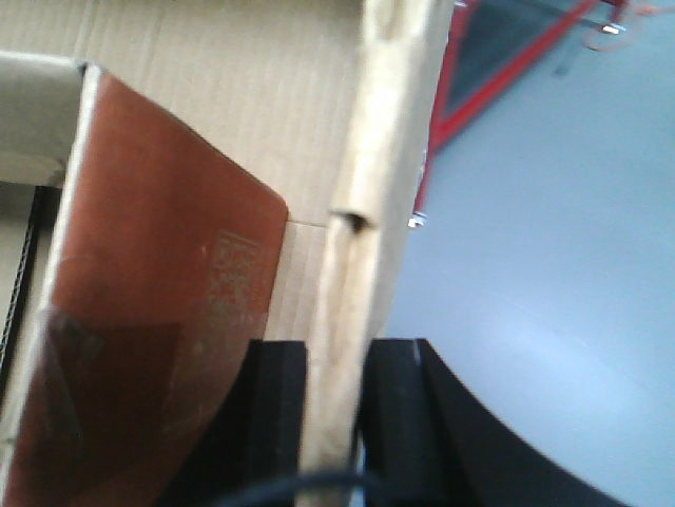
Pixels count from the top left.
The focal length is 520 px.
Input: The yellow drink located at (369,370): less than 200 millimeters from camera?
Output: This photo doesn't show any yellow drink.
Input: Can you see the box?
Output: Yep
